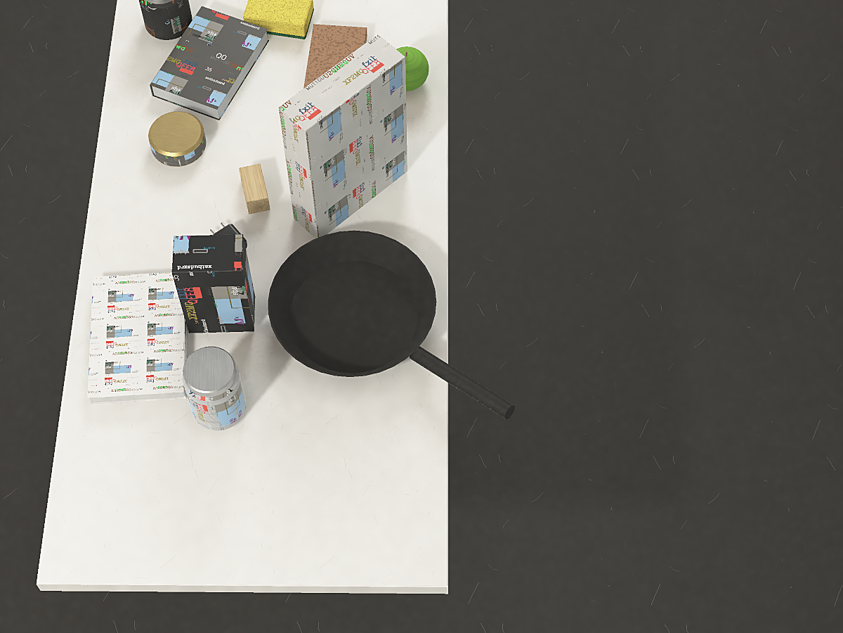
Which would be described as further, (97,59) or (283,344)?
(97,59)

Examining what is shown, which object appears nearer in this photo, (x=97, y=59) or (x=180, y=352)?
(x=180, y=352)

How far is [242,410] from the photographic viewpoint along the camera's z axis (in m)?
2.088

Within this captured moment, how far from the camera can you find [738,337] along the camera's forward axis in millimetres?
2860

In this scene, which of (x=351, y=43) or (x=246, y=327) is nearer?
(x=246, y=327)

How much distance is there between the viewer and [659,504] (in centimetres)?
269.6

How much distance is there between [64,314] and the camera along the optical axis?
9.475 ft

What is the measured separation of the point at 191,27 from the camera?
7.915 ft

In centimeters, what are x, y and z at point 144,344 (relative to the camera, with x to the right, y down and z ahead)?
(-39.3, 3.9, 214.1)

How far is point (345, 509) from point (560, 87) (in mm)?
1390

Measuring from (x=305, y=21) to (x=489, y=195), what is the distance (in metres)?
0.725

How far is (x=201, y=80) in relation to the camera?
236.1cm

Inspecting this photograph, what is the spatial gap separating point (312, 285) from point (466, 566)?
0.690 metres

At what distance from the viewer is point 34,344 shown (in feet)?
9.370

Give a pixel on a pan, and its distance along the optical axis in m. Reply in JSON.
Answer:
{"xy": [362, 310], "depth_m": 2.187}

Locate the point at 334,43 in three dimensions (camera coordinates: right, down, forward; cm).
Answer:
(-13.9, -43.4, 240.6)

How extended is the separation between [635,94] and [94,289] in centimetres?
139.2

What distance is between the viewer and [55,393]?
280.6 centimetres
